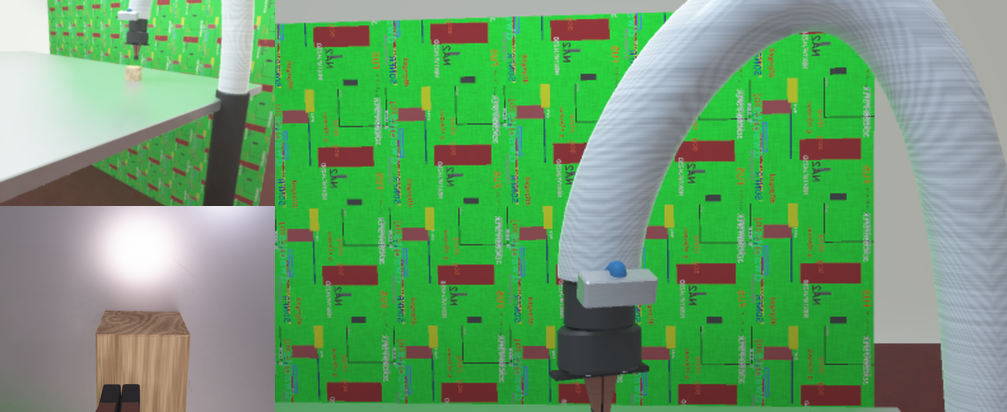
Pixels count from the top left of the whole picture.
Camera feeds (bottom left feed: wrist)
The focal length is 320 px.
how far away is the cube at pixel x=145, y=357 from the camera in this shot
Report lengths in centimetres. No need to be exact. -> 17 centimetres.
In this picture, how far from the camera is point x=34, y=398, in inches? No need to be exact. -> 9 inches.
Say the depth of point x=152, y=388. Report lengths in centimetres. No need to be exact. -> 17 centimetres.
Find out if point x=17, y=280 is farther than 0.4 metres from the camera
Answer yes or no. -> No.
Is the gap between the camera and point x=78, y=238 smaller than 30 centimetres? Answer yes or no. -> Yes.
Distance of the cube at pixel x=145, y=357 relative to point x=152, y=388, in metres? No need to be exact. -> 0.02 metres.
